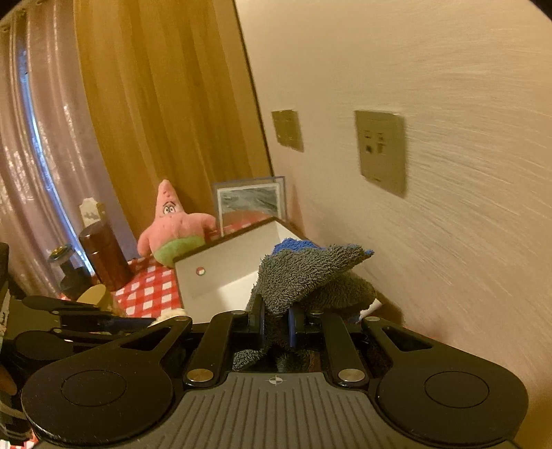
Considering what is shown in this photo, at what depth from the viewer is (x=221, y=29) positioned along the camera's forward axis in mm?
558

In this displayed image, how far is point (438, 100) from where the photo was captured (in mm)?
156

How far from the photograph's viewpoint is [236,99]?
2.213 feet

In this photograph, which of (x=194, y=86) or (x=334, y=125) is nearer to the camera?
(x=334, y=125)

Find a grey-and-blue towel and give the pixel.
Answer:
(311, 273)

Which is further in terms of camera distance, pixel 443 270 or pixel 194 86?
pixel 194 86

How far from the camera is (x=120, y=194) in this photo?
69.1cm

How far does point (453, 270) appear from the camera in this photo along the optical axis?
201 mm

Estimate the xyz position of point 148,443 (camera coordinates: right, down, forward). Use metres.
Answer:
(-0.024, 0.039, 0.032)

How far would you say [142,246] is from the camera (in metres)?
0.660

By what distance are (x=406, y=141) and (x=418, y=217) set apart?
0.077 metres

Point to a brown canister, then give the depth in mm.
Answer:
(104,256), 607 mm

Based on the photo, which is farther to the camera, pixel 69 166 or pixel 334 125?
pixel 69 166

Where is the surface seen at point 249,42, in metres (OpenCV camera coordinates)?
(-0.070, -0.537, 0.556)

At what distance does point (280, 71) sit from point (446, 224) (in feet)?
1.439

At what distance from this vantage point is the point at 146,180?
699mm

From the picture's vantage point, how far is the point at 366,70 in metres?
0.223

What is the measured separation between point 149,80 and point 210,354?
0.777m

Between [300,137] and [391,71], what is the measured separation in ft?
0.988
